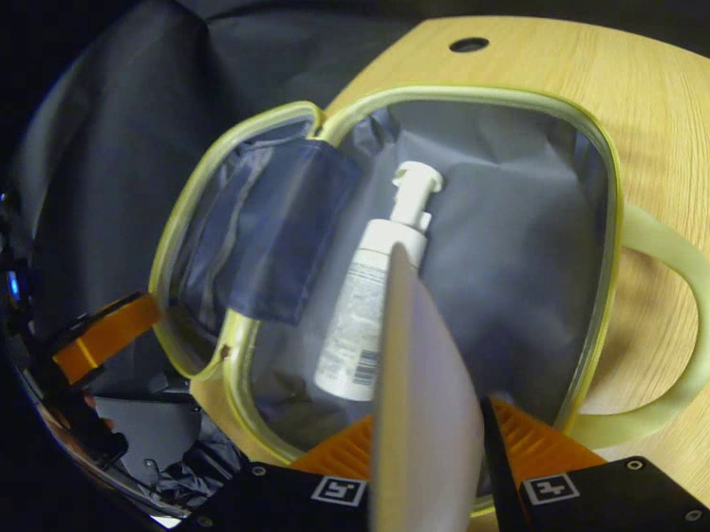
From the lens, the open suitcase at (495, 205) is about 195 millimetres away.
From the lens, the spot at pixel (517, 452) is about 76 millimetres away.
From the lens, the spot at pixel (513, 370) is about 160 millimetres away.
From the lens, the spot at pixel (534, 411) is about 140 millimetres away.
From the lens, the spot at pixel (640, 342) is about 123 millimetres away.
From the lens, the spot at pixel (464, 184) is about 213 millimetres away.
